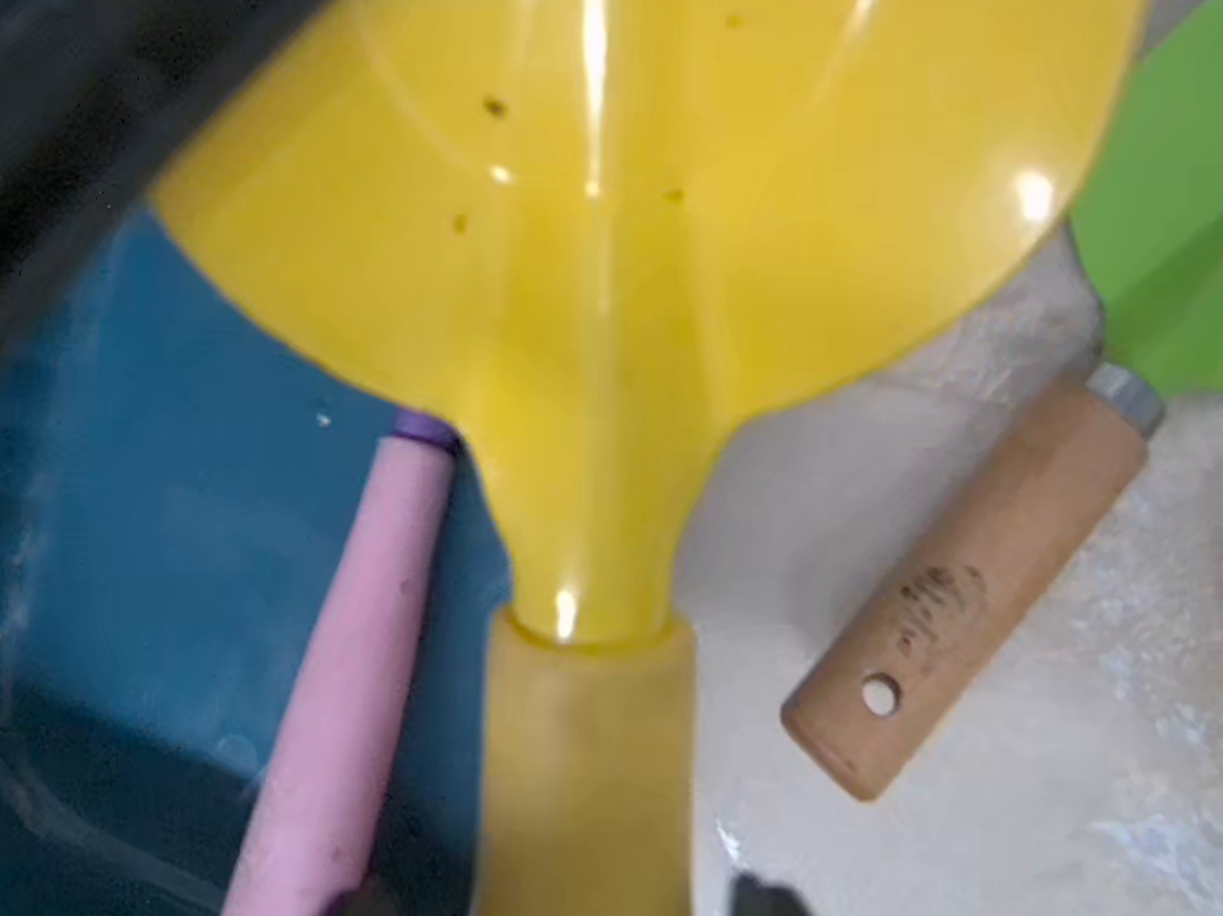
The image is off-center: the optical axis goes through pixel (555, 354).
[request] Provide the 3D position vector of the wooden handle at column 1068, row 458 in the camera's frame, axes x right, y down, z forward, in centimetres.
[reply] 9.5, 1.9, 19.9
